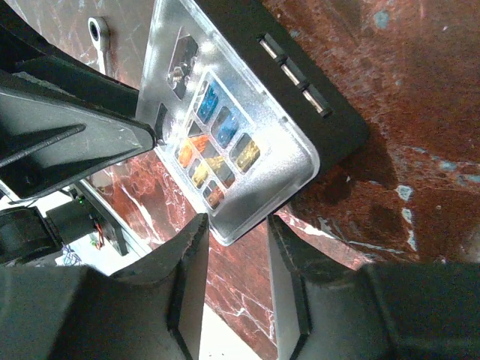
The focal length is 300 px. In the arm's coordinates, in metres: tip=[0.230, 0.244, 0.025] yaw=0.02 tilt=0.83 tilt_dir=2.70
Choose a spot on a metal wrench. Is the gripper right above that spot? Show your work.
Metal wrench: at (99, 31)
Where the gripper would land: (230, 217)
Gap right in the image ≈ -0.149 m
Gap up in the image ≈ 0.078 m
Image right, in the arm's axes = (cos(yaw), sin(yaw)) = (cos(0.02), sin(0.02)) = (1.000, 0.020)
Image up, in the arm's axes = (-sin(yaw), cos(yaw)) = (-0.020, 1.000)
Move = gap right · image right + gap up · image up = -0.149 · (1.000, 0.020) + 0.078 · (-0.020, 1.000) = (-0.151, 0.075) m
Target = tip + move = (0.230, 0.244) + (-0.151, 0.075) = (0.079, 0.319) m
Length of the move = √((-0.151)² + 0.075²) = 0.169 m
Lined up (within 0.02 m)? 0.169 ≥ 0.02, so no
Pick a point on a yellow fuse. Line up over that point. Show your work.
Yellow fuse: at (249, 155)
Where the gripper would land: (230, 217)
Gap right in the image ≈ 0.020 m
Gap up in the image ≈ 0.045 m
Image right, in the arm's axes = (cos(yaw), sin(yaw)) = (cos(0.02), sin(0.02)) = (1.000, 0.020)
Image up, in the arm's axes = (-sin(yaw), cos(yaw)) = (-0.020, 1.000)
Move = gap right · image right + gap up · image up = 0.020 · (1.000, 0.020) + 0.045 · (-0.020, 1.000) = (0.019, 0.045) m
Target = tip + move = (0.230, 0.244) + (0.019, 0.045) = (0.249, 0.289) m
Length of the move = √(0.019² + 0.045²) = 0.049 m
Lined up before the move (within 0.02 m)? 0.049 ≥ 0.02, so no
